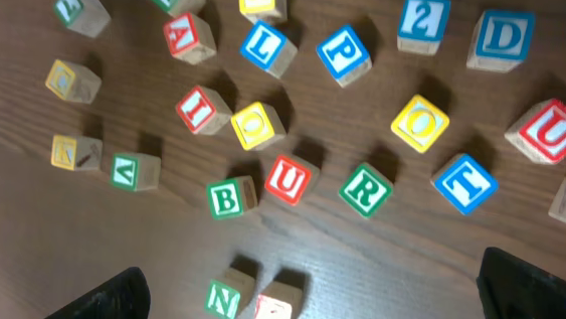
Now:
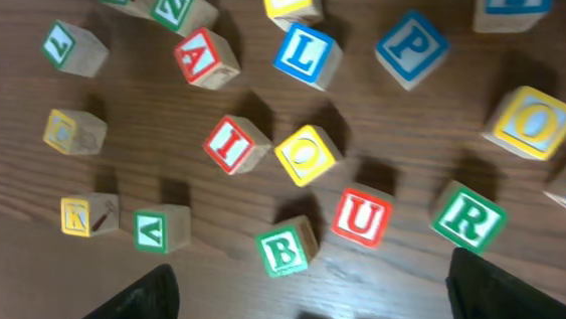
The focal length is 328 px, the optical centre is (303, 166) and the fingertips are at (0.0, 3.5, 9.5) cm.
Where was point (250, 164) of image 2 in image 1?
[213, 129]
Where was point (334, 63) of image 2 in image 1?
[288, 57]
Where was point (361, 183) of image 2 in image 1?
[296, 155]
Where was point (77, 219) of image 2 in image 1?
[65, 155]
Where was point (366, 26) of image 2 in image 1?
[319, 31]
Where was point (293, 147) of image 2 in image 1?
[244, 118]
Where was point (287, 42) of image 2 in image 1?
[251, 34]
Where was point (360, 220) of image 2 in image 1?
[286, 181]
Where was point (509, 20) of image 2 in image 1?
[416, 44]
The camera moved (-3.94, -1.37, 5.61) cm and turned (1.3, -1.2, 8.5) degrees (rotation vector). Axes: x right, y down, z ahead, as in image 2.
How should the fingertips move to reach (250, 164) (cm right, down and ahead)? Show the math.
Same point in image 1: (213, 129)
Lens distortion: small
With the camera's turn undone = (213, 129) rotated by (-1.3, 1.2, -8.5) degrees = (217, 150)
Shift in x = 217 - 250 = -33 px
Pixels from centre = 217 - 303 = -86 px
Depth = (focal length * move right - pixels from centre * move ahead) / shift = (328 * (-3.94) - (-86) * 5.61) / (-33) = (-1292.32 - (-482.46)) / (-33) = -809.86 / (-33) = 24.5 cm
Right of the camera = (x - centre x) * depth / focal length = (250 - 303) * 24.5 / 328 = -4.0 cm
Down from the camera = (y - centre y) * depth / focal length = (164 - 166) * 24.5 / 328 = -0.1 cm
From the fingertips = (right, down, depth) - fingertips = (-4.0, -0.1, 24.5) - (0.0, 3.5, 9.5) = (-4.0, -3.6, 15.0) cm
Would the fingertips close on that exact spot? no
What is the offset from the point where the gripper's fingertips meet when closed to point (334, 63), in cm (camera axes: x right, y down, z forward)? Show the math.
Same point in image 1: (288, 57)
Lens distortion: small
With the camera's turn undone = (288, 57) rotated by (-1.3, 1.2, -8.5) degrees = (280, 68)
Shift in x = 280 - 334 = -54 px
Pixels from centre = 280 - 303 = -23 px
Depth = (focal length * move right - pixels from centre * move ahead) / shift = (328 * (-3.94) - (-23) * 5.61) / (-54) = (-1292.32 - (-129.03)) / (-54) = -1163.29 / (-54) = 21.5 cm
Right of the camera = (x - centre x) * depth / focal length = (334 - 303) * 21.5 / 328 = 2.0 cm
Down from the camera = (y - centre y) * depth / focal length = (63 - 166) * 21.5 / 328 = -6.8 cm
From the fingertips = (right, down, depth) - fingertips = (2.0, -6.8, 21.5) - (0.0, 3.5, 9.5) = (2.0, -10.3, 12.0) cm
Would the fingertips close on that exact spot? no
